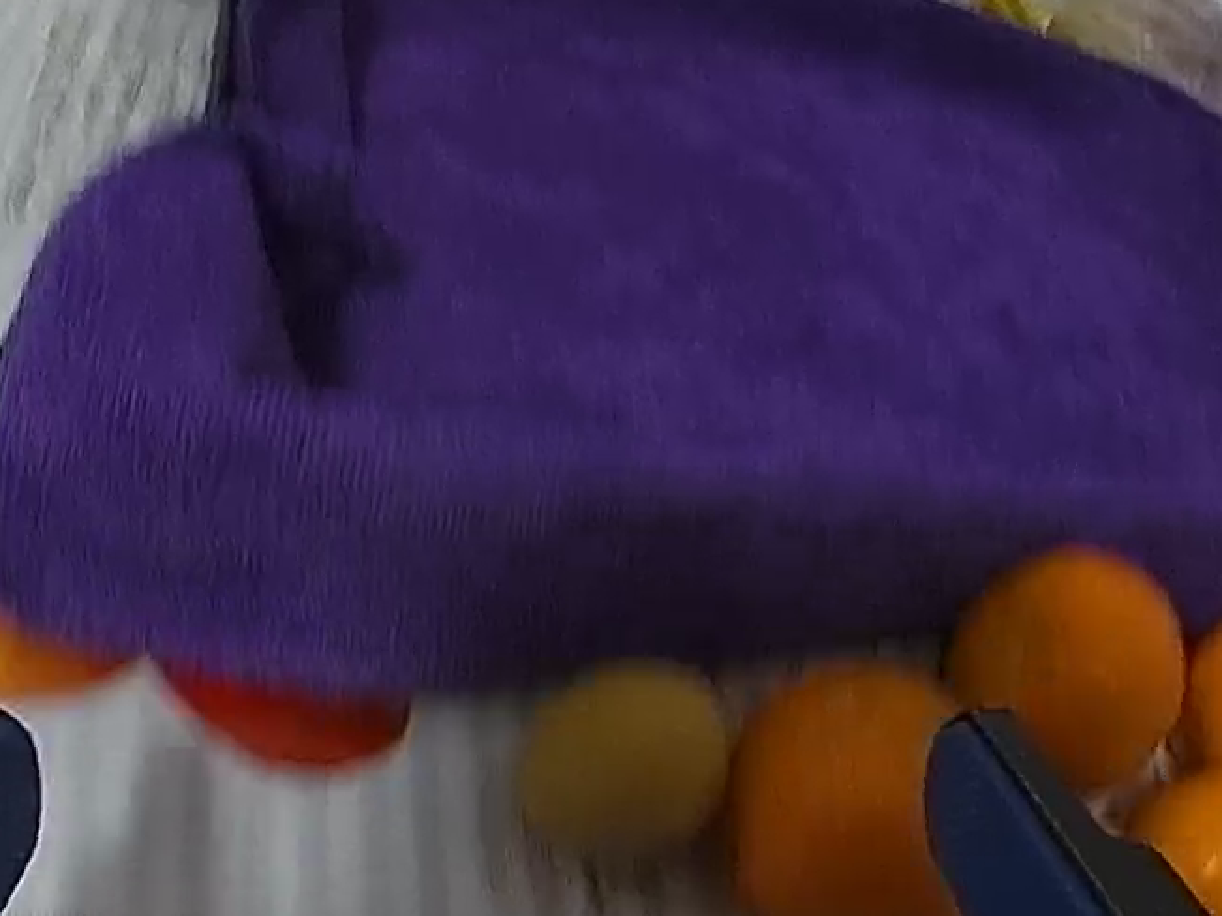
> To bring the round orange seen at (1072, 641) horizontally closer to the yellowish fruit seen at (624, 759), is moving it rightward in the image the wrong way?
yes
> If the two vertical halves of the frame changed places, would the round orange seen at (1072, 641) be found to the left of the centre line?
yes
